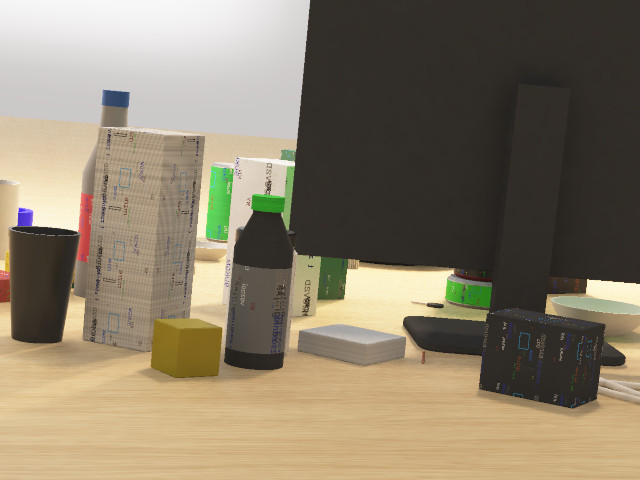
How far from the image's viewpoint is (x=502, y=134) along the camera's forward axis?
1.526 meters

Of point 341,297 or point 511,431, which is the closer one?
point 511,431

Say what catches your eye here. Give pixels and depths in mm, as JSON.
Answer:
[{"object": "box", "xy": [351, 344], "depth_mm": 1365}, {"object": "cube", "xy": [186, 347], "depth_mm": 1226}]

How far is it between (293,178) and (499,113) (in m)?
0.234

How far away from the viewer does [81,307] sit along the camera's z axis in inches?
60.34

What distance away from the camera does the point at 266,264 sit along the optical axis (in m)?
1.282

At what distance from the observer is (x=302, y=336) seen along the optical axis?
1396mm

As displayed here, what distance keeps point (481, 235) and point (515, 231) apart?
0.042m

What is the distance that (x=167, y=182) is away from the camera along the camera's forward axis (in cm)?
131.6

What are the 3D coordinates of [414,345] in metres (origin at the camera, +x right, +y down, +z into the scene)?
(0.098, 0.110, 1.494)

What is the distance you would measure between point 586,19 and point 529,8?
0.204ft

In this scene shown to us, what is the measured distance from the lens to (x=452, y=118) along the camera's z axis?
59.86 inches

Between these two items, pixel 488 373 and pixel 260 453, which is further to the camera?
pixel 488 373

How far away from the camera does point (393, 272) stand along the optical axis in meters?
2.077

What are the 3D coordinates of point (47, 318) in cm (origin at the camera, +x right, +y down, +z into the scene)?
(-25.0, 7.2, 131.5)

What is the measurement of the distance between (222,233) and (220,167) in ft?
0.337

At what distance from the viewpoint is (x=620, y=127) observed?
1.534 meters

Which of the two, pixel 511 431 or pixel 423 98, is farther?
pixel 423 98
